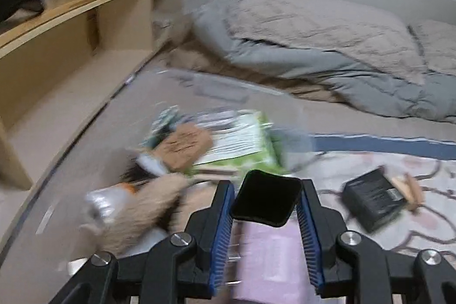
is the plush toy left or right of the green pack at pixel [240, 140] in this picture?
A) left B) right
A) left
Is the small black rounded case at pixel [267, 198] wider than a width of 10 mm?
A) Yes B) No
A) Yes
If the black box at pixel [373, 197] had to go to where the green pack at pixel [240, 140] is, what would the move be in the camera's left/right, up/down and forward/back directions?
A) 232 mm to the left / 113 mm down / 82 mm back B) 232 mm to the right / 113 mm down / 82 mm back C) 232 mm to the left / 113 mm up / 82 mm back D) 232 mm to the right / 113 mm up / 82 mm back
C) 232 mm to the left / 113 mm up / 82 mm back
Horizontally in the photo, is the path from the plush toy to the pink pack at pixel [272, 262] to the right or to the left?
A) left B) right
B) right
is the small black rounded case at pixel [267, 198] farther from the camera than the green pack at pixel [240, 140] or closer? select one please
A) farther B) closer
B) closer
